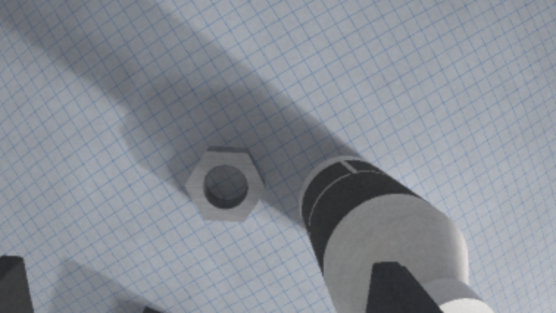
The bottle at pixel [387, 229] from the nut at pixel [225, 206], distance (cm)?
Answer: 11.8 cm
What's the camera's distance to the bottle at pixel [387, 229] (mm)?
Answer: 139 mm
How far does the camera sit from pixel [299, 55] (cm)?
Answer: 24.1 cm
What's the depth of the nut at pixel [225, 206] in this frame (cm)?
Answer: 23.7 cm
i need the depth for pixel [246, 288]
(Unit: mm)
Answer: 262 mm
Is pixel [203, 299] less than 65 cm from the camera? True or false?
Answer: true
